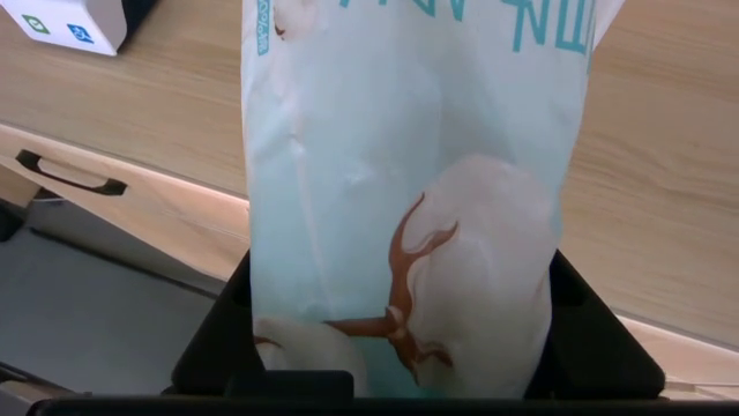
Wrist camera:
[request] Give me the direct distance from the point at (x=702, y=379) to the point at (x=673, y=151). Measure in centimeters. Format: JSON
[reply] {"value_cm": 19.7}
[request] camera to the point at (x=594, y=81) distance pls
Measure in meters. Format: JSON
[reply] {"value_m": 0.347}
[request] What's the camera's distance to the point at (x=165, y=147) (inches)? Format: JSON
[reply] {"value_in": 12.7}
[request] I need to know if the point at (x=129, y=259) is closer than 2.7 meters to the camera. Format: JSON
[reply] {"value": true}
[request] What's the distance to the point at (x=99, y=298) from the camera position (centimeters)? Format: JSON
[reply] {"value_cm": 117.0}
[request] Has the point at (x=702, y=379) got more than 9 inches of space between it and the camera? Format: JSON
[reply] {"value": true}
